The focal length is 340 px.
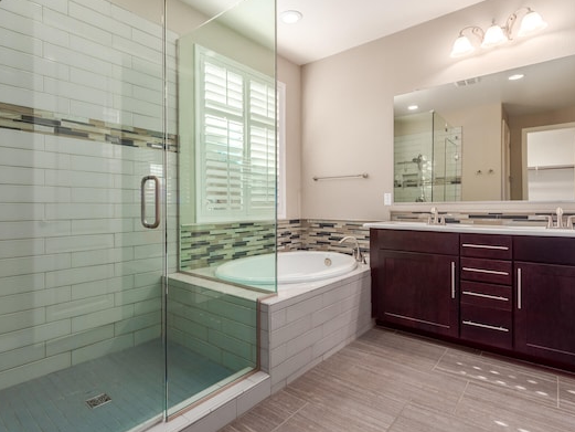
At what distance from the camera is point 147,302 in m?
2.00

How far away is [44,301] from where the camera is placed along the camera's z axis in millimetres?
1726

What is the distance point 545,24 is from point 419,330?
7.69 ft

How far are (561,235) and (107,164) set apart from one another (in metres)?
2.69

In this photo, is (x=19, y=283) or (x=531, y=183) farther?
(x=531, y=183)

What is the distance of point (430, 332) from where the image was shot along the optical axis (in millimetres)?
2513

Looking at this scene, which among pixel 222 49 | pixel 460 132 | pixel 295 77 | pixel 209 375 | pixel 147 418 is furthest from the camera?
pixel 295 77

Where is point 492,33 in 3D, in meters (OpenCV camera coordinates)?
(1.51, -1.35, 2.55)

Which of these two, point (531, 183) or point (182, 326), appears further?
point (531, 183)

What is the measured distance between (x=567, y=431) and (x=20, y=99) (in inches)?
120

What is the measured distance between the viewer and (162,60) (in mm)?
2120

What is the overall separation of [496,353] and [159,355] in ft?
7.10

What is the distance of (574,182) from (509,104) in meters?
0.70

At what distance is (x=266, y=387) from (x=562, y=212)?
2.23 meters

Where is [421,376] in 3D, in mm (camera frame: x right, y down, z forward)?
(783, 944, 2048)

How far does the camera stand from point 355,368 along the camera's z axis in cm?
214

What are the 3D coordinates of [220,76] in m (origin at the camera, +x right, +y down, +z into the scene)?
(-0.48, -0.99, 2.36)

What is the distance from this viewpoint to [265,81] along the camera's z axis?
2.41 meters

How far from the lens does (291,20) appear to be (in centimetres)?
283

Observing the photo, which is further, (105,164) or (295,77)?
(295,77)

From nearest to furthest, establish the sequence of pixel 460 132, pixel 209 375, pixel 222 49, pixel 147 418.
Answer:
pixel 147 418 → pixel 209 375 → pixel 222 49 → pixel 460 132

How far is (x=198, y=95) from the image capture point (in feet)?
7.33

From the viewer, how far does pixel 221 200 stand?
88.8 inches
